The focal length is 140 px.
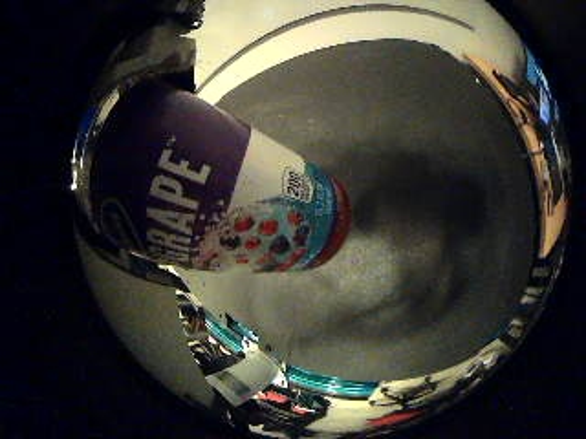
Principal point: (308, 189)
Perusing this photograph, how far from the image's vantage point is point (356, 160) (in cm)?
20.1

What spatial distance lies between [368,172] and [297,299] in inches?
7.97

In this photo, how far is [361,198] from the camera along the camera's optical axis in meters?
0.179

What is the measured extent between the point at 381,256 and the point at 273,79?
23.31 inches

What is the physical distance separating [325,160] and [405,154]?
12.2 centimetres

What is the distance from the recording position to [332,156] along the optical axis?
0.217m

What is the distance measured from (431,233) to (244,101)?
61.7 cm

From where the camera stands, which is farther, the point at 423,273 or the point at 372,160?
the point at 372,160

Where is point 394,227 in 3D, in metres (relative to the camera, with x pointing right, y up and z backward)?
(0.097, -0.051, -0.153)

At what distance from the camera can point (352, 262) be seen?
15.5 centimetres

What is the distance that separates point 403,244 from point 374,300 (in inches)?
3.07

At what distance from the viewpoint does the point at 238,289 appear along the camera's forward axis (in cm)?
18.9

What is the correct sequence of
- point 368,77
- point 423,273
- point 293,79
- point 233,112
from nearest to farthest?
point 423,273 → point 368,77 → point 293,79 → point 233,112

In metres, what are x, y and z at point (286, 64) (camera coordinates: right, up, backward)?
(-0.117, 0.495, -0.446)

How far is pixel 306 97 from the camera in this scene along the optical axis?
0.983ft

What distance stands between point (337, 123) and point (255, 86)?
1.473ft

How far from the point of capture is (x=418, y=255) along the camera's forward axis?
131mm

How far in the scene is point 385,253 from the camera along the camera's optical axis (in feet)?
0.479

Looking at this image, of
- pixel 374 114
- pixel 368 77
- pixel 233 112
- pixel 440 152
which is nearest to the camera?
pixel 440 152

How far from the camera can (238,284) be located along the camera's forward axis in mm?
192

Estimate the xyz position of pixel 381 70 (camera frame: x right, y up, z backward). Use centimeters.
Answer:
(16.4, 28.6, -25.7)

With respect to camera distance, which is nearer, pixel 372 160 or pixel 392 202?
pixel 392 202

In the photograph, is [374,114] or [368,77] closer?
[374,114]
